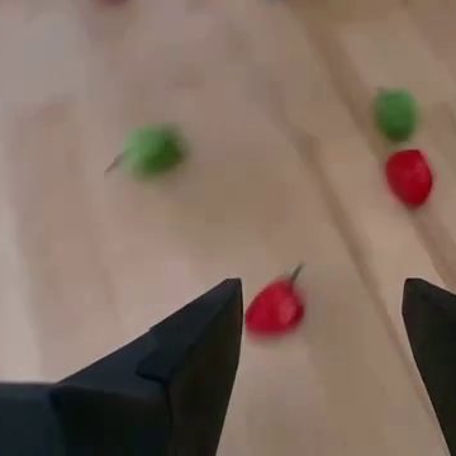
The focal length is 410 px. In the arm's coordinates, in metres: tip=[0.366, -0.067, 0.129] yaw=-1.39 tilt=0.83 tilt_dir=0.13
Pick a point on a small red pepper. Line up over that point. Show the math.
Small red pepper: pixel (274, 317)
Going straight down, the gripper lands at: (294, 377)
Offset right in the image: about -0.012 m
Offset up in the image: about 0.028 m
Image right, in the arm's axes = (cos(yaw), sin(yaw)) = (cos(-1.39), sin(-1.39)) = (0.180, -0.984)
Image up, in the arm's axes = (-sin(yaw), cos(yaw)) = (0.984, 0.180)
Move = offset right * image right + offset up * image up = -0.012 * (0.180, -0.984) + 0.028 * (0.984, 0.180) = (0.025, 0.017) m
Goal = tip + move = (0.366, -0.067) + (0.025, 0.017) = (0.391, -0.050) m
Length of the move = sqrt(0.025^2 + 0.017^2) = 0.030 m
Already lined up (within 0.02 m)? 0.030 >= 0.02, so no
